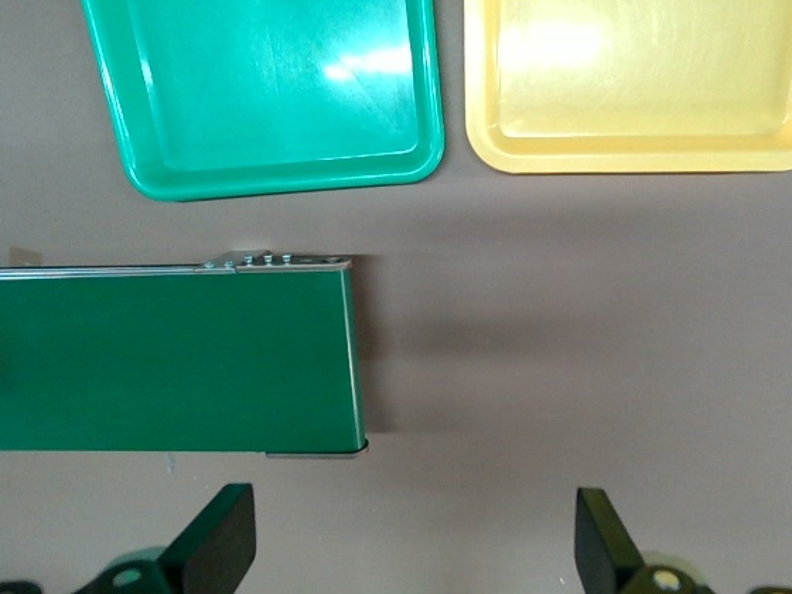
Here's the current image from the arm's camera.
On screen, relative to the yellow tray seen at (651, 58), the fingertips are lower.
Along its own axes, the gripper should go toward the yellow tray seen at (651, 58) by 15.7 cm to the right and 21.0 cm up.
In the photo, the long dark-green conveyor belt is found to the left of the gripper.
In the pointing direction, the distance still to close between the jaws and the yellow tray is 26.0 cm.
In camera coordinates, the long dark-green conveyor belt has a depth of 42.0 cm.
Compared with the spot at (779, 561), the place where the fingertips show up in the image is higher.
